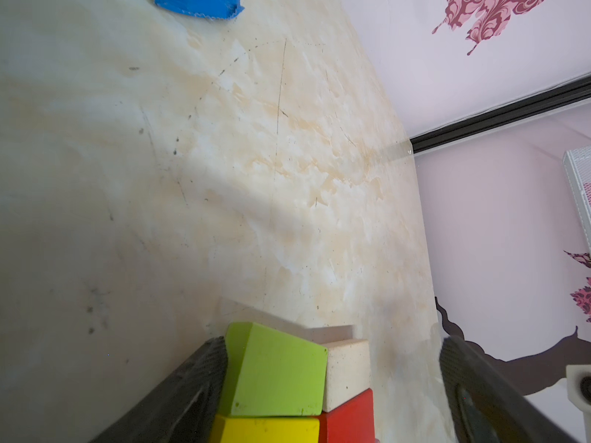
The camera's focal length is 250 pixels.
* **distance, fingertips to the green block at pixel (274, 380):** 27 mm.
* **the short yellow block at pixel (294, 426) depth:** 106 mm.
* **gripper lateral delta to the red block at pixel (348, 422):** 10 mm right.
